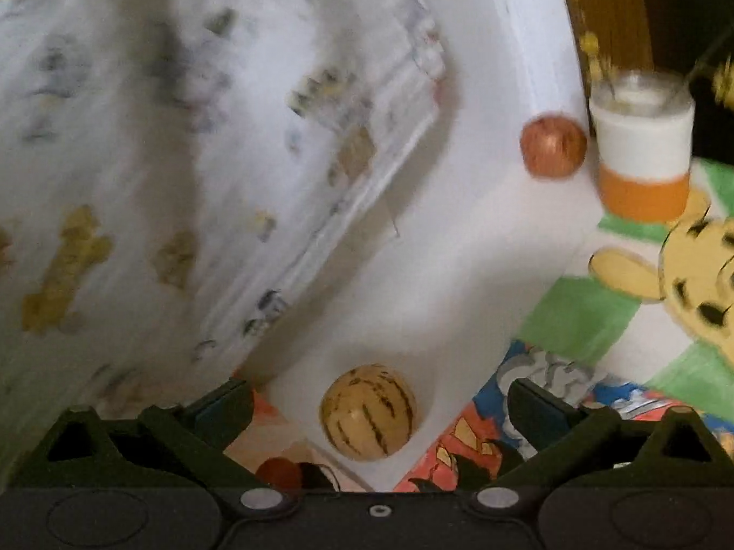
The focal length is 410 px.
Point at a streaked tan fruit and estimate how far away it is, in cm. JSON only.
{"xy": [368, 413], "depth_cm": 18.6}
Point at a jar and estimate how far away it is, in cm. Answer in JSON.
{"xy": [643, 157], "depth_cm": 23.1}
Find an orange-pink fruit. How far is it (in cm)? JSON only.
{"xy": [553, 146], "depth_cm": 32.2}
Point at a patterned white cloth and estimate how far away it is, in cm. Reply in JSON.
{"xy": [134, 157], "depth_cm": 16.2}
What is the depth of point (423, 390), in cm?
23.9
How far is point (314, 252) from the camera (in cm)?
24.8
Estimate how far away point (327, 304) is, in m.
0.307
